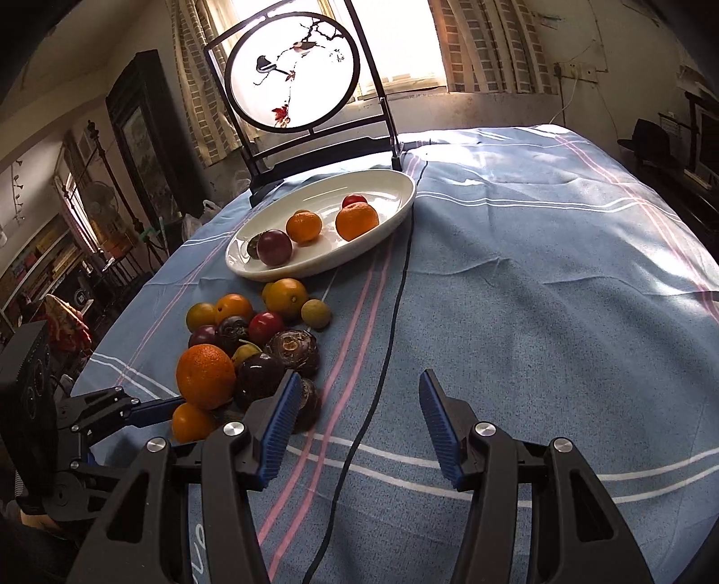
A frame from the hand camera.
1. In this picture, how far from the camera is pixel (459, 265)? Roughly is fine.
22 cm
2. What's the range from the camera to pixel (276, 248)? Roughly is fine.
29 cm
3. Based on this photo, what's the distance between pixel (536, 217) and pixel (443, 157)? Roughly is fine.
29 cm
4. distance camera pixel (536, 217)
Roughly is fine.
25 cm
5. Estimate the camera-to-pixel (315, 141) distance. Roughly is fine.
118 cm
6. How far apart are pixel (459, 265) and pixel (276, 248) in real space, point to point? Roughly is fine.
19 cm
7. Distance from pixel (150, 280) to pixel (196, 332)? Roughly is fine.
39 cm
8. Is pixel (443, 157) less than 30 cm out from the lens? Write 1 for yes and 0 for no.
0
